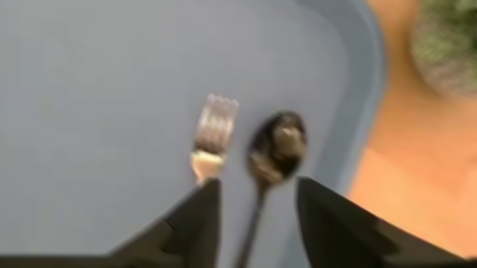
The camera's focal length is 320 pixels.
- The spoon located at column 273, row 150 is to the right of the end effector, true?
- yes
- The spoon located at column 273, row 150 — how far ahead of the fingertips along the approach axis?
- 9.3 centimeters forward.
